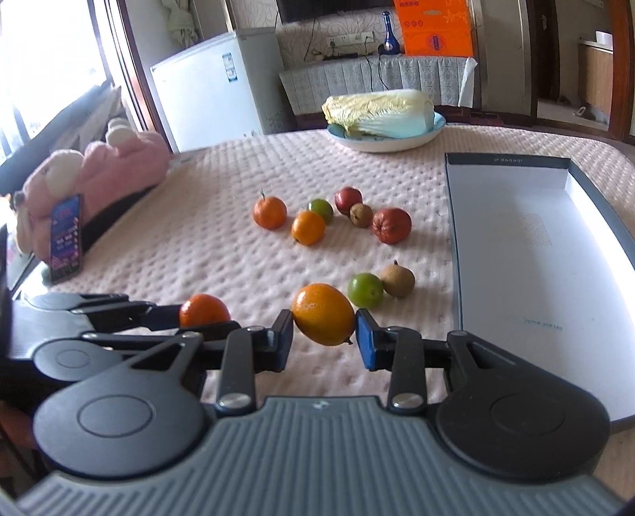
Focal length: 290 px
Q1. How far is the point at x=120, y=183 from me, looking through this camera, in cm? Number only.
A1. 44.3

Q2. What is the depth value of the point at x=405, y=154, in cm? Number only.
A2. 41.8

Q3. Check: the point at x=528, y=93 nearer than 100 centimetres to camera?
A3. no

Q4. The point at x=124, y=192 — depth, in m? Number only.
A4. 0.450

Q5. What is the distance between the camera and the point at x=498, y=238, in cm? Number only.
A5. 23.8

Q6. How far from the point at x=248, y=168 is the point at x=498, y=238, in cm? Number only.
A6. 40.6

